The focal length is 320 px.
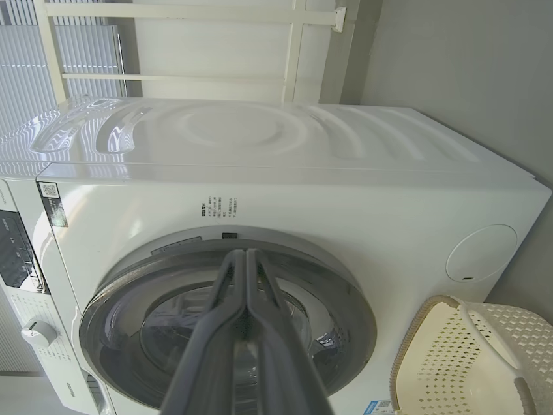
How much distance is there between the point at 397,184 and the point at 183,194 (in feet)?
0.85

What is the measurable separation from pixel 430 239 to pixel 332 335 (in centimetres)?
19.4

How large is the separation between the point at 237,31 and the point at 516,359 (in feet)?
3.51

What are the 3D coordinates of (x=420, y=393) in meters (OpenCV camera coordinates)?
(0.246, 0.318, 0.569)

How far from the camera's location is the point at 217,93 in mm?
1118

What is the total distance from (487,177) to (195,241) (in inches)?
15.03

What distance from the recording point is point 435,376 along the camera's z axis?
1.882 feet

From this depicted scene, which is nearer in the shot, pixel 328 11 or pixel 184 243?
pixel 184 243

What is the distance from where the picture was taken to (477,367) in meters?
0.56

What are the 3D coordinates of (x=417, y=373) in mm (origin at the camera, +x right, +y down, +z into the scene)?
(241, 286, 573)

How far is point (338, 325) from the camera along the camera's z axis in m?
0.46

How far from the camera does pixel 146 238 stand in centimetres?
39.8

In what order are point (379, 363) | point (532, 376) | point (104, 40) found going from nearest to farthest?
point (532, 376) → point (379, 363) → point (104, 40)

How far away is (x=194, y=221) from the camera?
1.290 feet

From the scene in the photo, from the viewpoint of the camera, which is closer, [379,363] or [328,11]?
[379,363]

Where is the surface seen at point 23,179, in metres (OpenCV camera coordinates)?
(-0.303, -0.034, 0.344)

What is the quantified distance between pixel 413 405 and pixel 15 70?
142.6cm

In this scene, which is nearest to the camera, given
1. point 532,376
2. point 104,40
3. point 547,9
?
point 532,376

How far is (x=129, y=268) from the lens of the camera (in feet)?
1.23

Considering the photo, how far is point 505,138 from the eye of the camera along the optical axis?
545 mm

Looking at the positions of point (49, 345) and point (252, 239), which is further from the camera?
point (49, 345)

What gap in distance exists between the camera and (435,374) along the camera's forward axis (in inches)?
22.62

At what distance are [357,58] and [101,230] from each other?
0.90m
